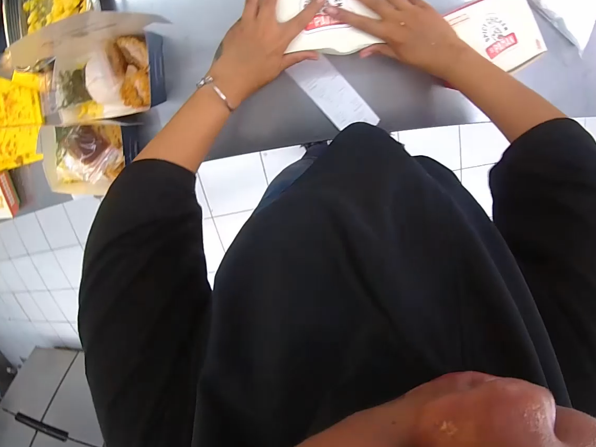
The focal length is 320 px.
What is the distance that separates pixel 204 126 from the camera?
33.0cm

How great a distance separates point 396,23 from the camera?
319 millimetres

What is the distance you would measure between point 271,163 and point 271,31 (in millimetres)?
980

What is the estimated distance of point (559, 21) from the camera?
33.4cm

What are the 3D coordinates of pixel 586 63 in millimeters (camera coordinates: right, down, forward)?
(586, -318, 392)

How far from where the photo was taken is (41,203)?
21.88 inches

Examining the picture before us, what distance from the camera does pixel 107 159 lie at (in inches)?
17.53

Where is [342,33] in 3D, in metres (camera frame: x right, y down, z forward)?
(0.052, -0.236, 0.347)

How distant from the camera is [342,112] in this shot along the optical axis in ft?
1.467

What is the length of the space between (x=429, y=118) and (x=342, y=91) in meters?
0.149

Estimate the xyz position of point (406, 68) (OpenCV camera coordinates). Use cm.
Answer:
(16.2, -23.4, 42.7)

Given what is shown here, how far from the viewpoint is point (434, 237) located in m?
0.203

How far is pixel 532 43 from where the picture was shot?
0.329 metres

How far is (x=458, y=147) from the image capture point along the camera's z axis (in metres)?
1.339
